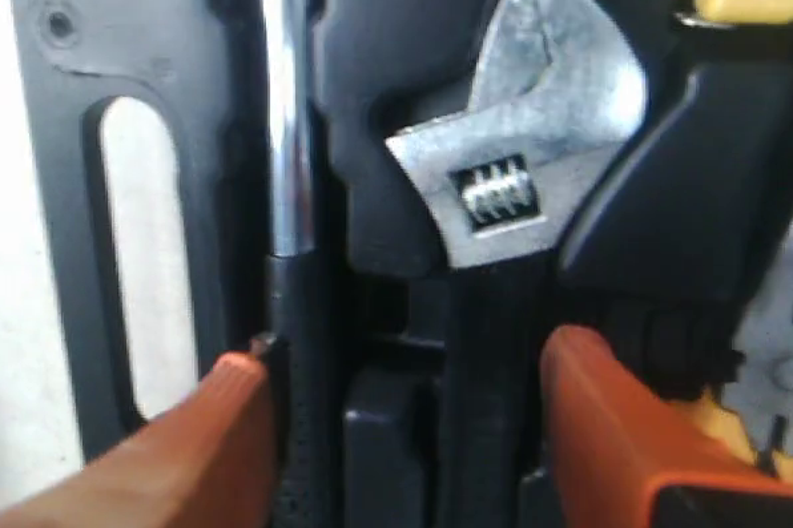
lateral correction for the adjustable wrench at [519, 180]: right
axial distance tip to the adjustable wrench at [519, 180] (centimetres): 2
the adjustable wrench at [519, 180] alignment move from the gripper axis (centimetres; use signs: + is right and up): (2, 3)
